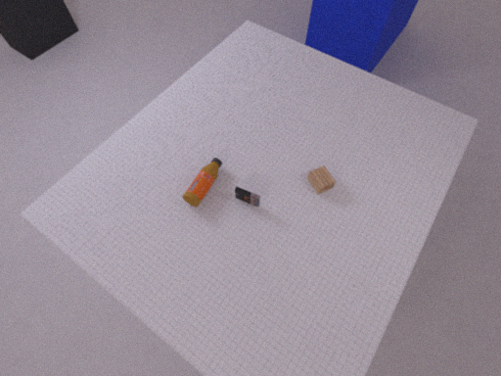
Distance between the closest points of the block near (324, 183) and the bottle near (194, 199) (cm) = 24.4
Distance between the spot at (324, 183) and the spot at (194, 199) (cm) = 34.9
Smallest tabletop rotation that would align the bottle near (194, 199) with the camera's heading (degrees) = 27
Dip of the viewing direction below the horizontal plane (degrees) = 61
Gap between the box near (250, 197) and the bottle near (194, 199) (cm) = 7.0
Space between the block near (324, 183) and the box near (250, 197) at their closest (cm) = 15.9
